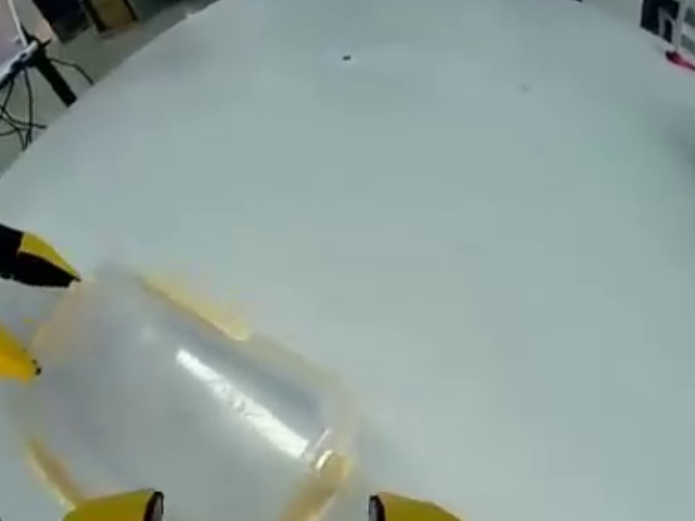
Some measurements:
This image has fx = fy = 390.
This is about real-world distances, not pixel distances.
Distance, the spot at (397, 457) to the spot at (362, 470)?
1.9 cm
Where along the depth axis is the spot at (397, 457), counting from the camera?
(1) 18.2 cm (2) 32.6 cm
1
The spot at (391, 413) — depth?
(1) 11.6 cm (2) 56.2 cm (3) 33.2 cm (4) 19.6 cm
4
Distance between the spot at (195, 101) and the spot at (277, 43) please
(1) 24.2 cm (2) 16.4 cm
2
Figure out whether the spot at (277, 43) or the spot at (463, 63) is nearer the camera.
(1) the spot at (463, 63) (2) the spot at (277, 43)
1
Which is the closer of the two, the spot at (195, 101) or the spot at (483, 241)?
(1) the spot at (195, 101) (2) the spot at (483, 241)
2
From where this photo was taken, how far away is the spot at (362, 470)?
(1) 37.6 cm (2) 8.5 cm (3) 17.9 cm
3
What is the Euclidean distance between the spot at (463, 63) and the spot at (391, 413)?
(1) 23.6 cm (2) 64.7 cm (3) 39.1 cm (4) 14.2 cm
3
